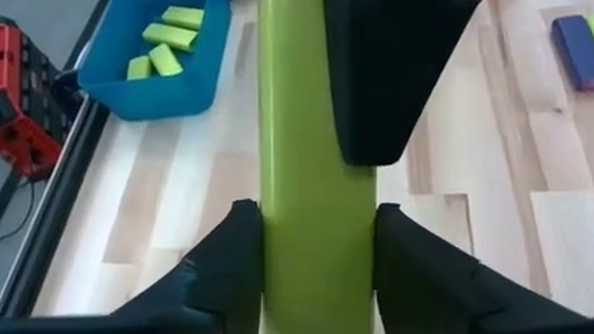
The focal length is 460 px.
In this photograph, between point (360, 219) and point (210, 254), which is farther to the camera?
point (360, 219)

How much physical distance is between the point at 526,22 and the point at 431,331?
0.45 meters

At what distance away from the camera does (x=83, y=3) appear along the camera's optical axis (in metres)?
2.22

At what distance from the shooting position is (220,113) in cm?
46.6

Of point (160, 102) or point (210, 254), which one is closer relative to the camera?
point (210, 254)

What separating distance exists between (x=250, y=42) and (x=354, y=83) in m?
0.45

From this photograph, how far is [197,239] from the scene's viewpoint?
1.297ft

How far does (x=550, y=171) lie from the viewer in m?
0.36

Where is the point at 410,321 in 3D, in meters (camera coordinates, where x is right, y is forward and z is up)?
(0.019, 0.079, -0.026)

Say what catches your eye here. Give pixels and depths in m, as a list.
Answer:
- yellow-green block (310, 167): 0.096 m
- blue tray (190, 82): 0.430 m

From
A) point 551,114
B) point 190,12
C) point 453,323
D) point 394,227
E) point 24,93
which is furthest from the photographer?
point 24,93

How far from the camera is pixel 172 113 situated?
0.47 metres

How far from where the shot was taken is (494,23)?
448mm

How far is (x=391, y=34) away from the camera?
83mm

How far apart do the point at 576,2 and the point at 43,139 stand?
1.50 meters

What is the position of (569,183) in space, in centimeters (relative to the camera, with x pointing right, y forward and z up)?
(20.0, 35.0, -1.2)

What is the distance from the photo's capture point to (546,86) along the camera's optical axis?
39.8 cm

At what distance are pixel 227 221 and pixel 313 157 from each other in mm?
22
